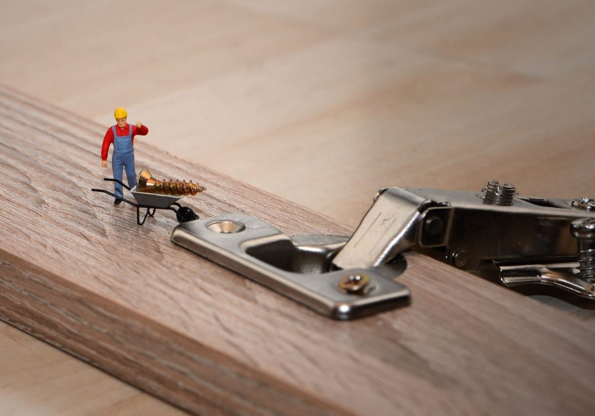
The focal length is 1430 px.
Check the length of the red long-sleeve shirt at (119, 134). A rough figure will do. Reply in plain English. Approximately 1 cm.
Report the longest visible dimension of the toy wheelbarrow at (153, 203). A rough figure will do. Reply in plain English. That's around 2 cm.
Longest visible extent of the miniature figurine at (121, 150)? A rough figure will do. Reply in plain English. Around 2 cm long.
